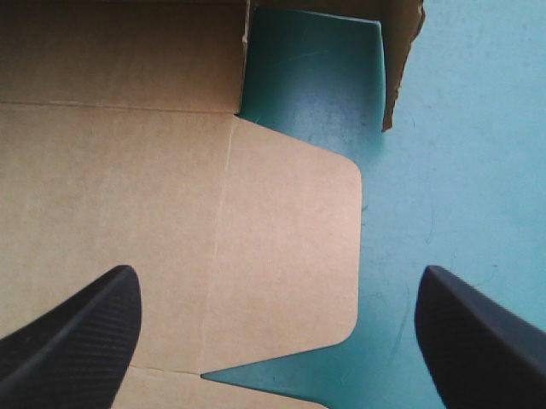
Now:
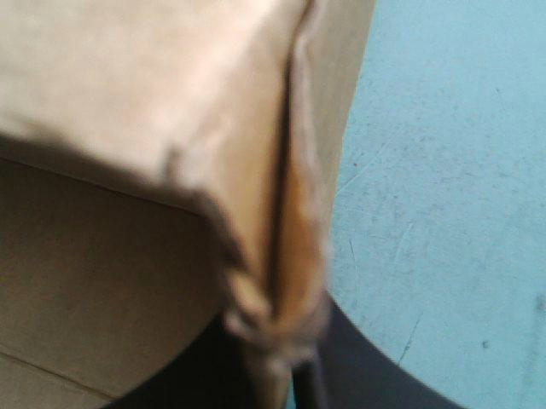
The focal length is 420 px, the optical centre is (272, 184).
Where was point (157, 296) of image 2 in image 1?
[150, 46]
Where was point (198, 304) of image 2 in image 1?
[176, 42]
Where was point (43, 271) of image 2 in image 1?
[77, 54]
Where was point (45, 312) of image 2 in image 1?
[89, 75]
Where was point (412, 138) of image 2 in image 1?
out of view
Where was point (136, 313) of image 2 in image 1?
[142, 58]
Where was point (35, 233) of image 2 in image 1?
[62, 36]
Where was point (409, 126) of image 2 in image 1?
out of view
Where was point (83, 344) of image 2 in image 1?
[118, 83]
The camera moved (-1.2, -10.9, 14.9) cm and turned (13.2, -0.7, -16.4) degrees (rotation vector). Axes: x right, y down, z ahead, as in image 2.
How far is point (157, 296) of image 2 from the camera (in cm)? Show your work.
Same point in image 1: (150, 46)
Lens distortion: small
Without the rotation = (150, 46) rotated by (-13.2, 0.7, 16.4) degrees = (190, 120)
Parallax in y = 120 - 296 = -176 px
Pixels from centre = 120 - 184 = -64 px
Depth = (focal length * move down - pixels from centre * move ahead) / parallax = (420 * (-10.9) - (-64) * 14.9) / (-176) = (-4578 - (-953.6)) / (-176) = -3624.4 / (-176) = 20.6 cm
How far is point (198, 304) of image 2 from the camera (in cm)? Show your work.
Same point in image 1: (176, 42)
Lens distortion: small
Without the rotation = (176, 42) rotated by (-13.2, 0.7, 16.4) degrees = (215, 124)
Parallax in y = 124 - 304 = -180 px
Pixels from centre = 124 - 184 = -60 px
Depth = (focal length * move down - pixels from centre * move ahead) / parallax = (420 * (-10.9) - (-60) * 14.9) / (-180) = (-4578 - (-894)) / (-180) = -3684 / (-180) = 20.5 cm
